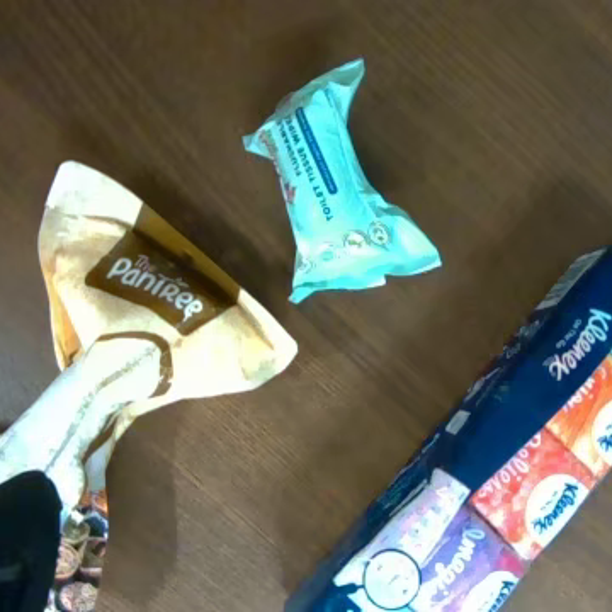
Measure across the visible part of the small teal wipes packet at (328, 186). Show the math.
Physical size ≈ 11.0 cm
Edges: (292, 94), (368, 287)
Size in the image = √((368 - 292)² + (287 - 94)²) = 207 px
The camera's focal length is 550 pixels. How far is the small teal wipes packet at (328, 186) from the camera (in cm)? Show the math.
Distance from the camera = focal length × physical size / size in the image = 550 × 11.0 / 207 = 29.2 cm
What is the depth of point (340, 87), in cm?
28.3
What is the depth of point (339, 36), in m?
0.34
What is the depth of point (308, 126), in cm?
28.2
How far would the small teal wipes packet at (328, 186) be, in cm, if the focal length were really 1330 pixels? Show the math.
Distance from the camera = focal length × physical size / size in the image = 1330 × 11.0 / 207 = 70.7 cm
